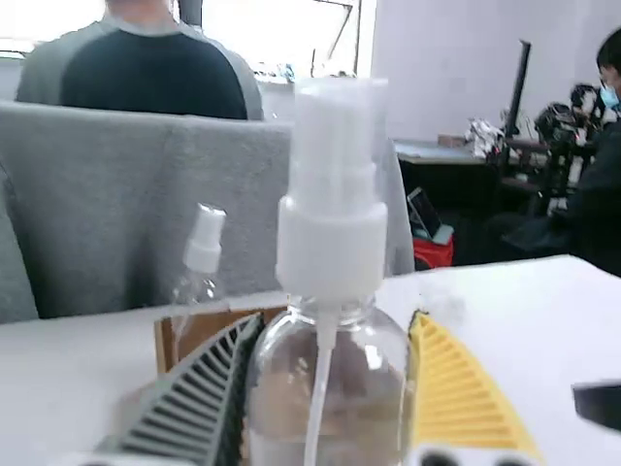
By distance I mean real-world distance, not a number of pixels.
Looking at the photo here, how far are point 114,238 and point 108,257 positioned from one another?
0.085 ft

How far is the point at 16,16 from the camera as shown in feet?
7.251

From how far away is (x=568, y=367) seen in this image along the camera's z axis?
1.402 ft

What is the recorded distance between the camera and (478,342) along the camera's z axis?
0.454m

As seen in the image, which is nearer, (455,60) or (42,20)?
(42,20)

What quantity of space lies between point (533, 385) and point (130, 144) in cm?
47.0

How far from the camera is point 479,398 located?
0.290 feet

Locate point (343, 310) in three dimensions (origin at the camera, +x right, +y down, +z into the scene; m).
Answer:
(0.007, 0.017, 0.098)

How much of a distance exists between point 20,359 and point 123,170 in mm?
214

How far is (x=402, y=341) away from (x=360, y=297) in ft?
0.065

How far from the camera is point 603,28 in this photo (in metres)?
2.879

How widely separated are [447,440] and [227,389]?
45mm

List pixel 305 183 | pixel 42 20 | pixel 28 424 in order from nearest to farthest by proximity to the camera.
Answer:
1. pixel 305 183
2. pixel 28 424
3. pixel 42 20

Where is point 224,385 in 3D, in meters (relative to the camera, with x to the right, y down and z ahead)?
(-0.019, 0.032, 0.094)

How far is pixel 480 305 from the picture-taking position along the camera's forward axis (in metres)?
0.527

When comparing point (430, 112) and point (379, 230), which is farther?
point (430, 112)

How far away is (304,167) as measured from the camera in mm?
90

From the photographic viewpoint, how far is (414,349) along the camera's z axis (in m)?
0.109

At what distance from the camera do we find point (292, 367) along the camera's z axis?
100 mm

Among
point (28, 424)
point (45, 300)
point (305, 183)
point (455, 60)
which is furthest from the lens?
point (455, 60)

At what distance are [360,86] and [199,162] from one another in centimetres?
45.4

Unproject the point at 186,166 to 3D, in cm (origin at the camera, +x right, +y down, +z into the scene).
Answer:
(-14.5, -7.9, 50.8)

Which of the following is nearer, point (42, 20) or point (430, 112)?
point (42, 20)
